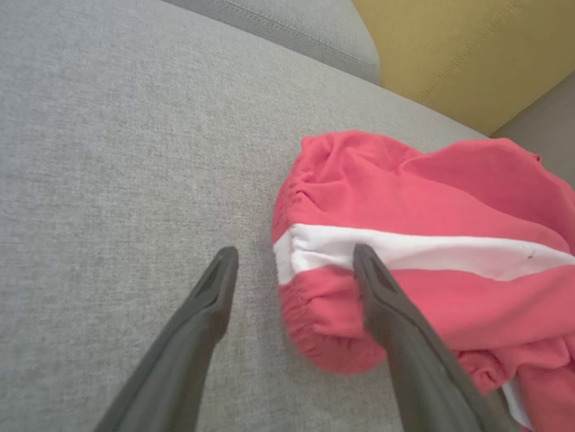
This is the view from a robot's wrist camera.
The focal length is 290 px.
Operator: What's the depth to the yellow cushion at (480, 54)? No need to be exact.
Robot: Roughly 49 centimeters
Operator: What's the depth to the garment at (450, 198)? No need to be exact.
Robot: Roughly 16 centimeters
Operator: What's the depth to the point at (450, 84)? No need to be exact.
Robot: Roughly 53 centimeters
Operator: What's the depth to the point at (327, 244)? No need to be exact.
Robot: Roughly 11 centimeters
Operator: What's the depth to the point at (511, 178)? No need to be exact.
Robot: Roughly 18 centimeters
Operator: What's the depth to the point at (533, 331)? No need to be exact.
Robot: Roughly 12 centimeters
